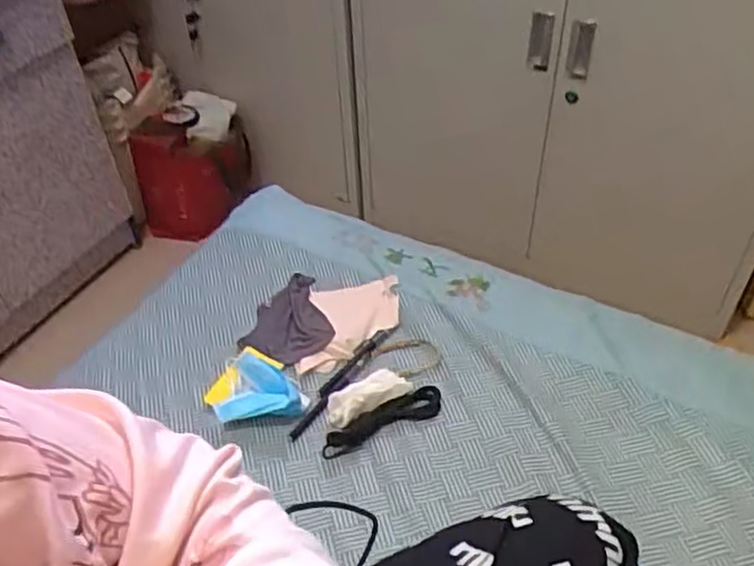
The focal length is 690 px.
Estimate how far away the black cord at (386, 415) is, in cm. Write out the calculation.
Edges: (322, 447), (441, 397)
Real span ≈ 14.1 cm
Apparent span = √((441 − 322)² + (447 − 397)²) = 129 px
Depth = focal length × real span / apparent span = 690 × 14.1 / 129 = 75.4 cm
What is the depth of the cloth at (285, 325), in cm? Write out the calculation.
Edges: (238, 347), (314, 278)
Real span ≈ 12.8 cm
Apparent span = √((314 − 238)² + (347 − 278)²) = 103 px
Depth = focal length × real span / apparent span = 690 × 12.8 / 103 = 85.7 cm
